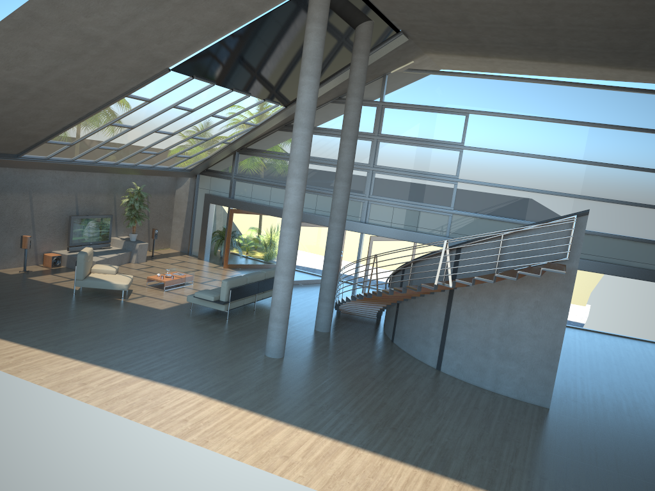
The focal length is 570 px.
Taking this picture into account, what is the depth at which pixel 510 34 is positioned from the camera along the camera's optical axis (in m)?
12.4

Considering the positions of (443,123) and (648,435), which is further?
(443,123)

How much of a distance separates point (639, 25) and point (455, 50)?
4.86 meters

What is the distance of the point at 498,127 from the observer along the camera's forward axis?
15156mm

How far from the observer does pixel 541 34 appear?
12083 mm

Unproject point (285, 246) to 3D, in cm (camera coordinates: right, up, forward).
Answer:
(-78, -2, 1061)

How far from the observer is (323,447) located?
7736mm

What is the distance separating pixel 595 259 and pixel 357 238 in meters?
17.7

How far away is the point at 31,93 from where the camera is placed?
10518 millimetres

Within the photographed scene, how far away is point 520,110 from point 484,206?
2.66 metres

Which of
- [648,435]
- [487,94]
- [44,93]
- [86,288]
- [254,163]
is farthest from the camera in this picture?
[254,163]

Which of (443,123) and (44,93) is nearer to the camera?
(44,93)

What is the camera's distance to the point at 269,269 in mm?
14730

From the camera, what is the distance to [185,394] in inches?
346

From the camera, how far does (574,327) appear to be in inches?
666

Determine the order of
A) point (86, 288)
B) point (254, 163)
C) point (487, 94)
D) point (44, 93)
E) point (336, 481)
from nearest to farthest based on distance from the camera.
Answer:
1. point (336, 481)
2. point (44, 93)
3. point (86, 288)
4. point (487, 94)
5. point (254, 163)

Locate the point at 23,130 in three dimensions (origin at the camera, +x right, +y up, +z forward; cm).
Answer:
(-642, 244, 1197)

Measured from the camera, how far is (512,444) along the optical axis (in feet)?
28.2

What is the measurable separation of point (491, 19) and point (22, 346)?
1078 cm

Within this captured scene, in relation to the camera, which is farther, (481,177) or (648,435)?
(481,177)

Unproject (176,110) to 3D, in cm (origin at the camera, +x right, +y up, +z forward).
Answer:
(-360, 322, 1357)

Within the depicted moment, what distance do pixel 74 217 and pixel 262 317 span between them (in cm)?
659

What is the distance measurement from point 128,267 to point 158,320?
5.24 meters
